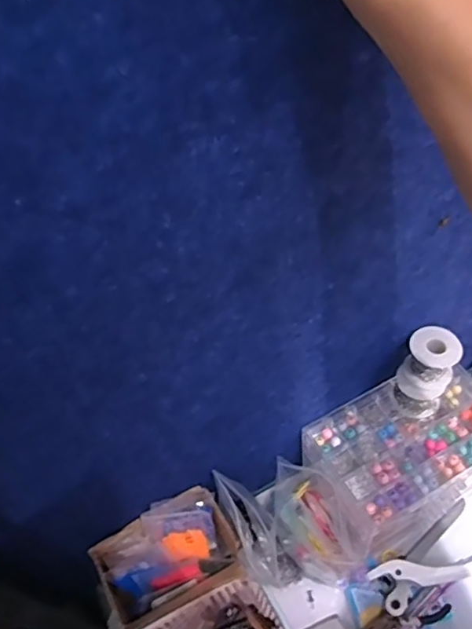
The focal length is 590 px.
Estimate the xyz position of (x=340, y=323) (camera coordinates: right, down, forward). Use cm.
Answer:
(9.9, 0.9, 55.2)

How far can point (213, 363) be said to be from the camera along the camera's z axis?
0.501 m

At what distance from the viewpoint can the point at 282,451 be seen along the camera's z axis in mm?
692

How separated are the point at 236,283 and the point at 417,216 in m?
0.170

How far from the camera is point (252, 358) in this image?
52.3 centimetres

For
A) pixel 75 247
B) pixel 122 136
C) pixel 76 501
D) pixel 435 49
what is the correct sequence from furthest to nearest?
pixel 76 501
pixel 75 247
pixel 122 136
pixel 435 49

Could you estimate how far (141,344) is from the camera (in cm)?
43.3

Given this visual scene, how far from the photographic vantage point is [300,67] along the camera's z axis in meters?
0.340

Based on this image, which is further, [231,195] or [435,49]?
[231,195]

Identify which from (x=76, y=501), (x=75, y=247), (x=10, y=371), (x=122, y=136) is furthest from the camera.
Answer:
(x=76, y=501)

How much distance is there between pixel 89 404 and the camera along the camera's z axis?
455mm

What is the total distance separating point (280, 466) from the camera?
2.256 ft

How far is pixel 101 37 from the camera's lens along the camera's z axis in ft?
0.902

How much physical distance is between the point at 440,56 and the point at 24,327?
275 millimetres

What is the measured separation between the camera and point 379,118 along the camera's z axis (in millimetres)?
391

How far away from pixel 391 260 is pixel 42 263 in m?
0.304

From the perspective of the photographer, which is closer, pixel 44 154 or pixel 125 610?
pixel 44 154

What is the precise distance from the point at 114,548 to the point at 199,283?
0.371 m

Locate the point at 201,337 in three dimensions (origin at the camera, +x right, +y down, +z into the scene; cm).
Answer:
(-2.7, 1.9, 46.5)

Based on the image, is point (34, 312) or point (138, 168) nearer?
point (138, 168)

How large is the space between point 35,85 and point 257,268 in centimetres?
20.8

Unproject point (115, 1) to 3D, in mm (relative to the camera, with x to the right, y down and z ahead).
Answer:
(-52, -135, 268)

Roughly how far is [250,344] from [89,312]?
0.165m
